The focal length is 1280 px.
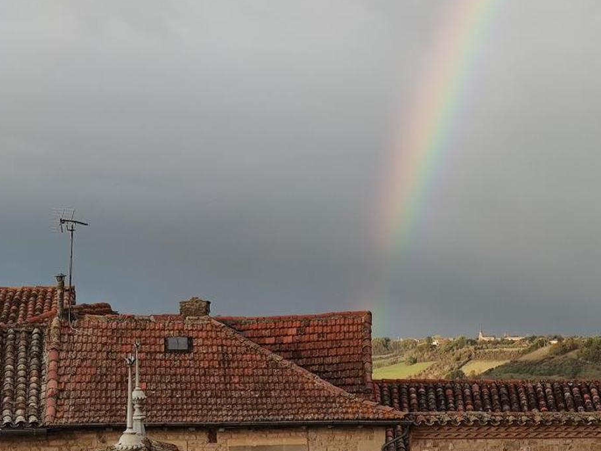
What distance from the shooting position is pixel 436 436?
72.8 feet

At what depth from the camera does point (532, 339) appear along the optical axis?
62.7 meters

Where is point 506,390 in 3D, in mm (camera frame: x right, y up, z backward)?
(4009, -3216, -24661)

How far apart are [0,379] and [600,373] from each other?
31087mm

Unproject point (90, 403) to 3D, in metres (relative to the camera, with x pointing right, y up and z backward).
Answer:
(-3.53, -3.01, -21.85)

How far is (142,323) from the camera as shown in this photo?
77.9 ft

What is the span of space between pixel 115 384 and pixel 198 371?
4.81ft

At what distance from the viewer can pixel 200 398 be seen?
72.7 feet

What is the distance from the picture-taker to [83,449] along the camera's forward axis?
2158 cm

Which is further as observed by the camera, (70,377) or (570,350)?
(570,350)

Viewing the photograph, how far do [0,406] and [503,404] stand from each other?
9.18m

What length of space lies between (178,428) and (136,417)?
11.2 meters

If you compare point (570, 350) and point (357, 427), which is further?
point (570, 350)

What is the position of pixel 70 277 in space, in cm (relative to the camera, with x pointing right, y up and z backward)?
(-558, -126, -3174)

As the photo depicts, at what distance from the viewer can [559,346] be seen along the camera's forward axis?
56.2 m

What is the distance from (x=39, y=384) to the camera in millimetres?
22283

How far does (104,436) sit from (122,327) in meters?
2.62

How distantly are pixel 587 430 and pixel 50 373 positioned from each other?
9434 millimetres

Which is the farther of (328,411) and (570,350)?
(570,350)

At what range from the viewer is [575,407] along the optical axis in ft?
78.9

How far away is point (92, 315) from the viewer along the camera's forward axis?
23910 millimetres
